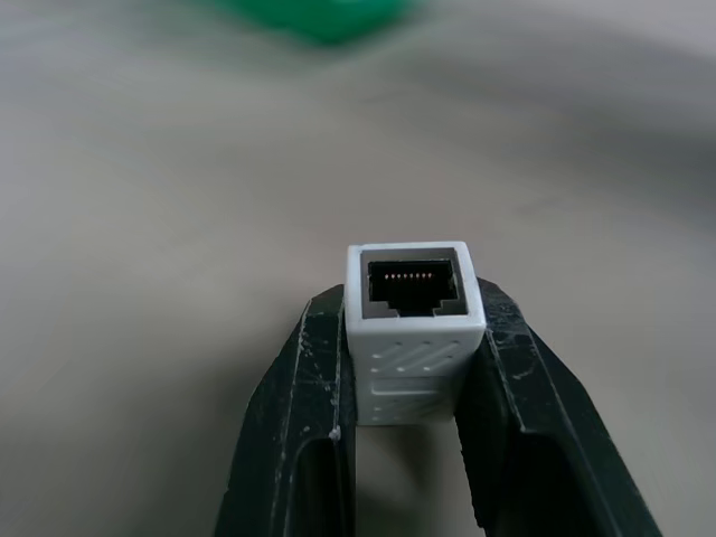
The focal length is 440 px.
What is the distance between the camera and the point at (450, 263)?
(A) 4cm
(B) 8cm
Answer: (B)
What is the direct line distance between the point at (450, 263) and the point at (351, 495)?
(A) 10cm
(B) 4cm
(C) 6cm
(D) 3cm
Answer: (B)
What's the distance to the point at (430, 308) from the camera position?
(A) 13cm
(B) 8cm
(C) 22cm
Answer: (B)
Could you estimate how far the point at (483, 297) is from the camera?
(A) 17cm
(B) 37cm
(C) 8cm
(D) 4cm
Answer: (C)
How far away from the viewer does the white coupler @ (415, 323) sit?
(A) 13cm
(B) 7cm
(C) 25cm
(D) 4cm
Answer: (B)
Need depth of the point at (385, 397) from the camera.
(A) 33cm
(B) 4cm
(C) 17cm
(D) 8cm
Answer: (D)
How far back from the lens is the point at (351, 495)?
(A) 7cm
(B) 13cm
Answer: (A)
